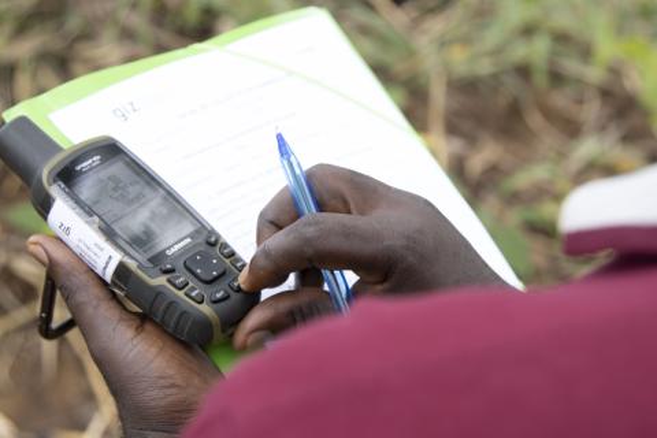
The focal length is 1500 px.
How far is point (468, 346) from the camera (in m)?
0.476
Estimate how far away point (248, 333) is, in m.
0.707
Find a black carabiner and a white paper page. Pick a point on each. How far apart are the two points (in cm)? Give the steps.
Black carabiner: at (49, 314), depth: about 77.9 cm
White paper page: at (244, 121), depth: about 81.4 cm
Offset across the image: about 14.3 cm
Depth offset = 81.4 - 77.9 = 3.5 cm
Total distance = sqrt(offset across the image^2 + depth offset^2) = sqrt(14.3^2 + 3.5^2) = 14.7 cm
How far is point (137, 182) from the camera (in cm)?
76.1
